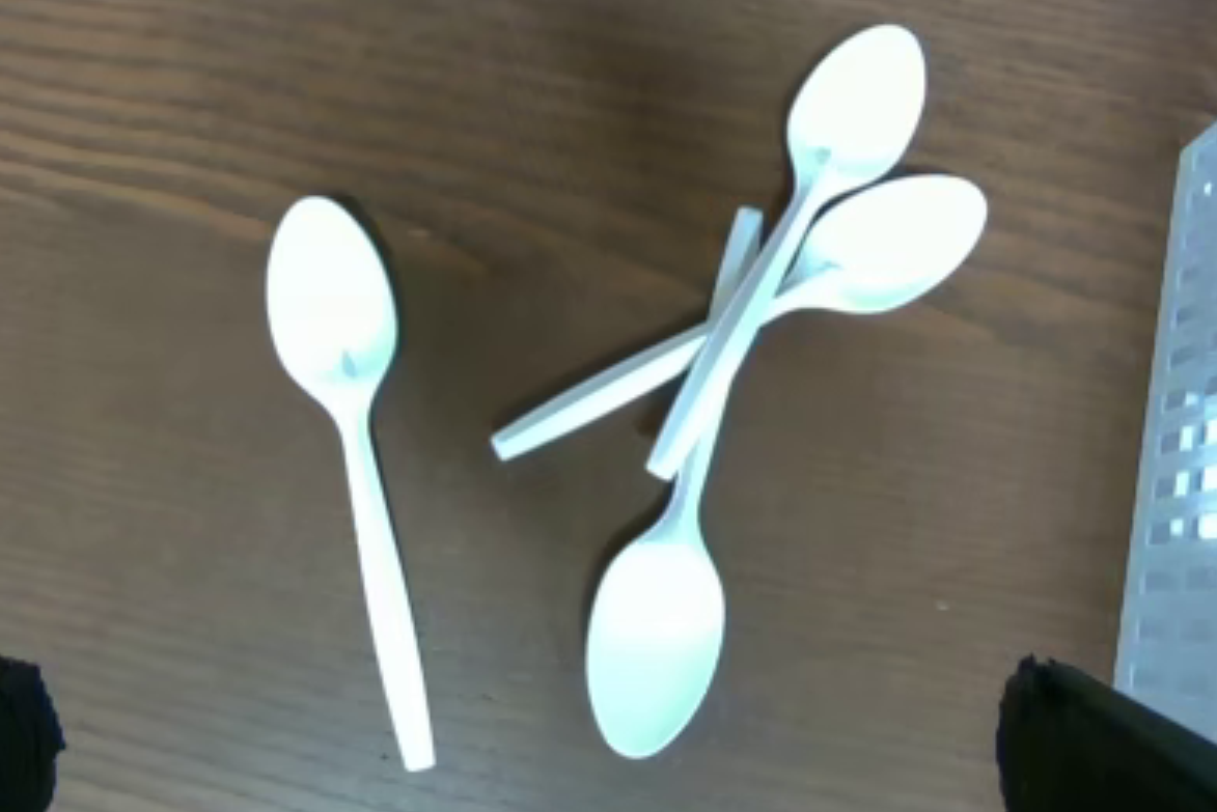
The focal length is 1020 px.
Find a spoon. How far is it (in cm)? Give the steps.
Position in the image: (331, 306)
Endpoints: (315, 197), (387, 702)
Apparent size = sqrt((387 - 315)**2 + (702 - 197)**2) = 510 px
True size ~ 15.0 cm
Distance from the camera = focal length * true size / apparent size = 1020 * 15.0 / 510 = 30.0 cm
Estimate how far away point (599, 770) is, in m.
0.283
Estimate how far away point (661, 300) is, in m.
0.315
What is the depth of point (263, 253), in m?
0.318
